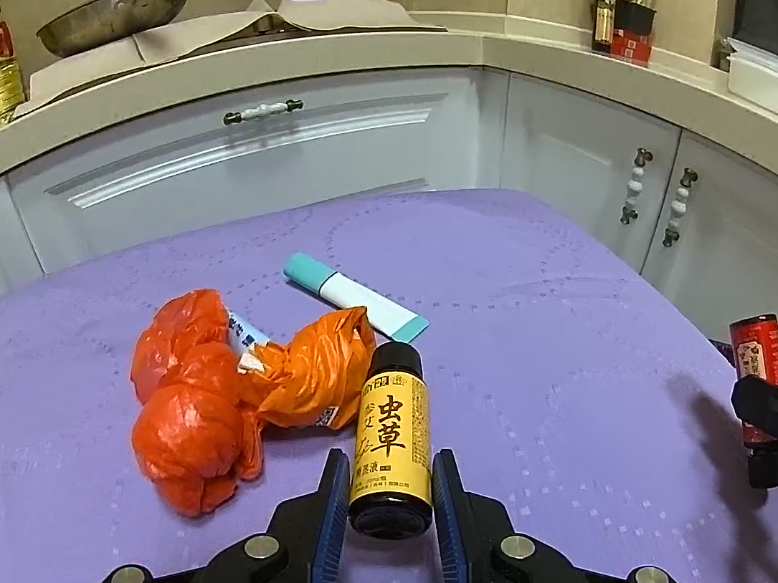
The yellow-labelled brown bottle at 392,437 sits 12.7cm from the camera.
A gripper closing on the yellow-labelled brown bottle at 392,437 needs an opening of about 2.2cm.
